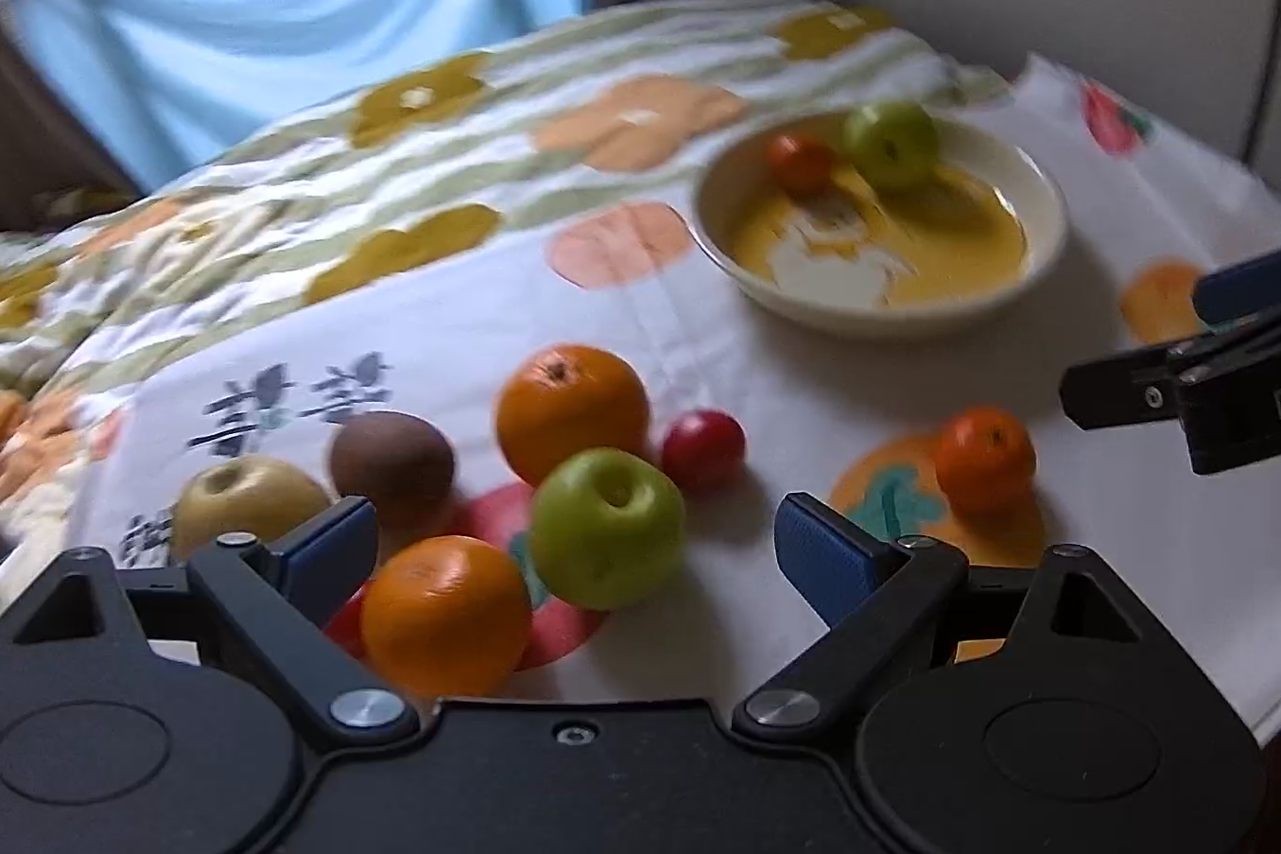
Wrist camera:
A grasp on the apple @ (606, 515) requires a jaw opening of about 49 millimetres.
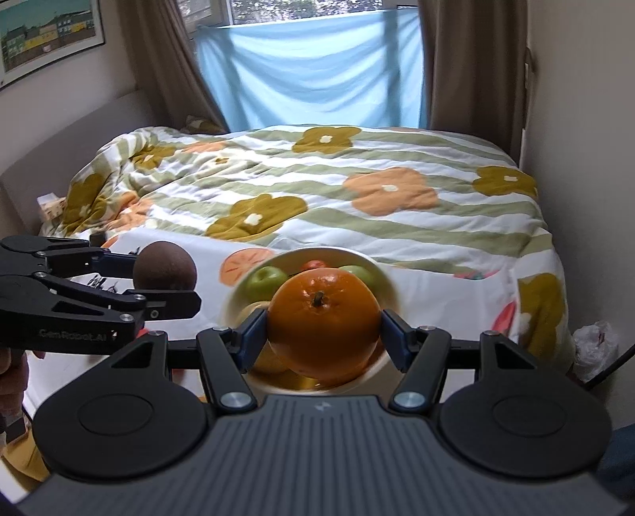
A grasp on the orange @ (322, 318) requires a jaw opening of about 50 millimetres.
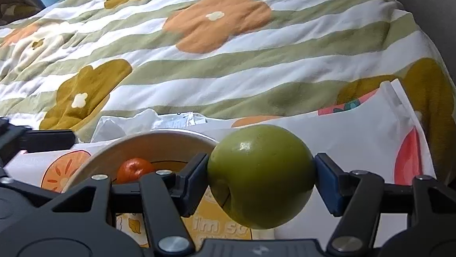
A grasp on the green apple @ (260, 169) requires a jaw opening of about 46 millimetres.
